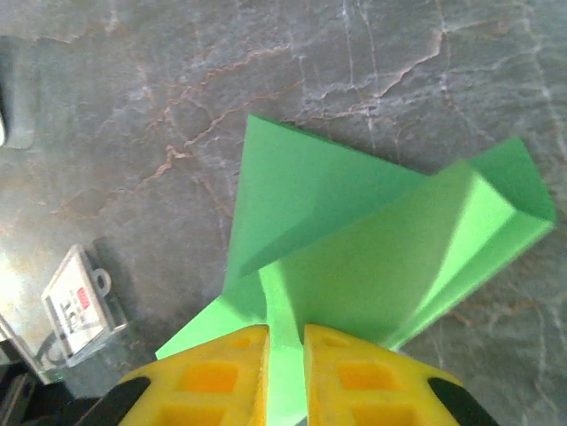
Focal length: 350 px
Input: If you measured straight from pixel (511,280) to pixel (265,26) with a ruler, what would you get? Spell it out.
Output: ninety-four millimetres
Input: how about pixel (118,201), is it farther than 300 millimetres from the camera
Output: no
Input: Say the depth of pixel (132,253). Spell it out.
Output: one hundred seventy-six millimetres
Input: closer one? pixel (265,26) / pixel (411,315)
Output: pixel (411,315)
